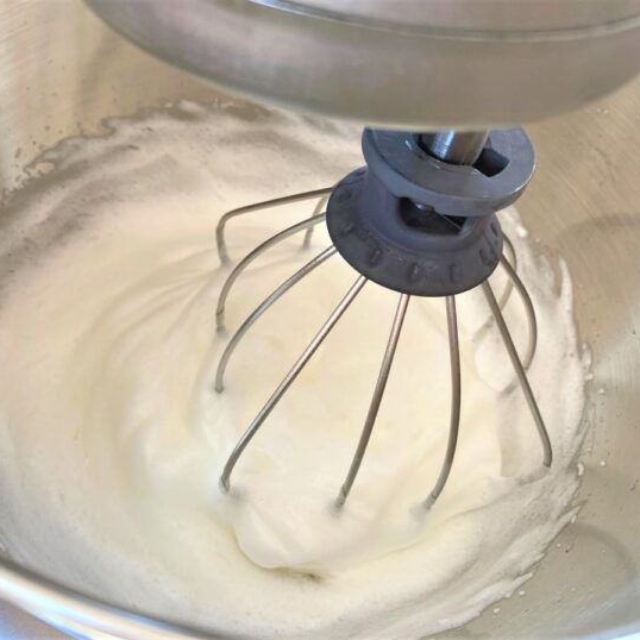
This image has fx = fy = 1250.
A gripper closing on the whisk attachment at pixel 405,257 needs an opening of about four inches.
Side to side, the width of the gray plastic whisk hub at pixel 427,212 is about two inches.
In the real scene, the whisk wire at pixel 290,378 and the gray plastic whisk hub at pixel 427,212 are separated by three inches, point to point.
